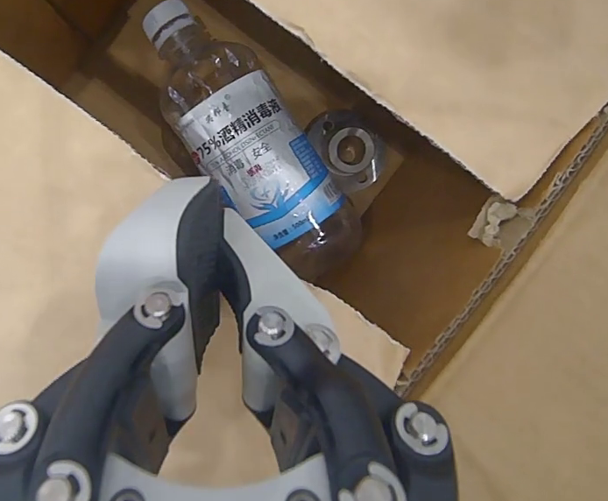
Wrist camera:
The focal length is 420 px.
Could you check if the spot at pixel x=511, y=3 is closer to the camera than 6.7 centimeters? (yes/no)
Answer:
no
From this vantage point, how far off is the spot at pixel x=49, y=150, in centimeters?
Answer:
12.0 centimeters
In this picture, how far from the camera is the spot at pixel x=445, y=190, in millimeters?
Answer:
212 millimeters
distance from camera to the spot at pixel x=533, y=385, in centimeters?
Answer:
14.6 centimeters
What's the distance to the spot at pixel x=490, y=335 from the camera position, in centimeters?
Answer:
15.0 centimeters
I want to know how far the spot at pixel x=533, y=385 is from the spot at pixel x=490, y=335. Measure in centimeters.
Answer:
1.9 centimeters
